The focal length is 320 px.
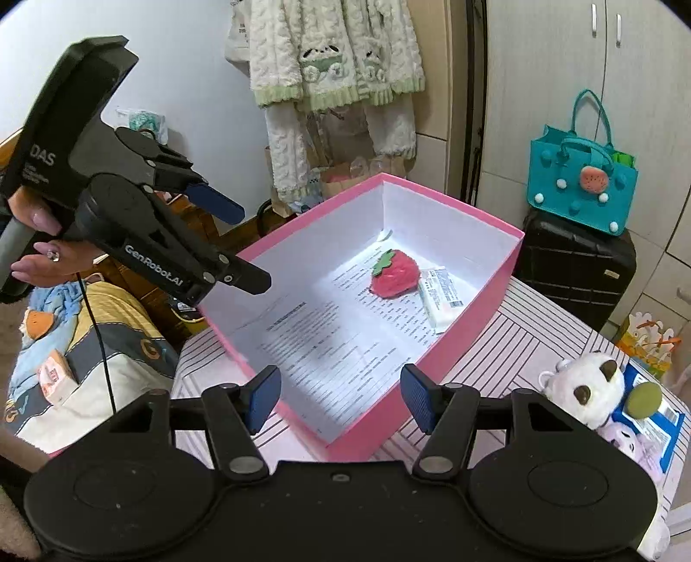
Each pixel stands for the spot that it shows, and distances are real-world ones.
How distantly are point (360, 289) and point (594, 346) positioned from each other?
0.316 meters

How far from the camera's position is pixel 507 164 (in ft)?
2.756

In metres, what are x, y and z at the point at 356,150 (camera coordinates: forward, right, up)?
(1.324, 0.073, 0.662)

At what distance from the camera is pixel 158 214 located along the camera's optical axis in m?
0.149

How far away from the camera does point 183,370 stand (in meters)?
0.349

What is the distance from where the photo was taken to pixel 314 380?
32.2 cm

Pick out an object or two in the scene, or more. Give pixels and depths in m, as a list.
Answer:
- white panda plush (582, 391): 0.218 m
- white tissue pack (440, 300): 0.351 m
- pink box (475, 309): 0.260 m
- red plush strawberry (395, 276): 0.369 m

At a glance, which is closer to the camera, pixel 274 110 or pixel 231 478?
pixel 231 478

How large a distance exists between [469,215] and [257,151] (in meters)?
1.325

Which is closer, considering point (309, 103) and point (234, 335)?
point (234, 335)

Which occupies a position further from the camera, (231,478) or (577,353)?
(577,353)

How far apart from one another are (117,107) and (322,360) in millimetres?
1243

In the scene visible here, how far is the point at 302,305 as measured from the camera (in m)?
0.392

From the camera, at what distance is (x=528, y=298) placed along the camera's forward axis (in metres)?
0.370

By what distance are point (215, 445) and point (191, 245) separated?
0.123 meters

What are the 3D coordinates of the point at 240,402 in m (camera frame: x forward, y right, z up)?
(0.097, -0.032, -0.033)

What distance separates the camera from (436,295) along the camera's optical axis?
1.172 ft

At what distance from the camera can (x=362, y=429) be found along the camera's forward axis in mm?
202
